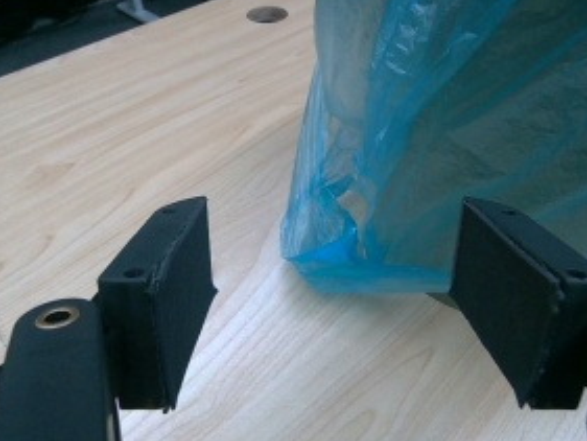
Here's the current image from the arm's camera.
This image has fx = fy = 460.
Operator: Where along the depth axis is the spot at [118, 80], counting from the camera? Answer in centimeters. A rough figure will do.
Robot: 45 cm from the camera.
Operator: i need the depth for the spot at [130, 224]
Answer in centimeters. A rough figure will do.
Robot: It's roughly 32 cm from the lens.
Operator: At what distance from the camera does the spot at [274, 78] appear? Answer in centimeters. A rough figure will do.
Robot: Somewhere near 45 cm.
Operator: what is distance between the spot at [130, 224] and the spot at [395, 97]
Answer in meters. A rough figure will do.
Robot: roughly 0.23 m
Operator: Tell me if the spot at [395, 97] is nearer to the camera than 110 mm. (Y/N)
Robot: N
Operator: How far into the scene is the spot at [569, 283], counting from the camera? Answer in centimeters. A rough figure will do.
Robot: 7 cm.
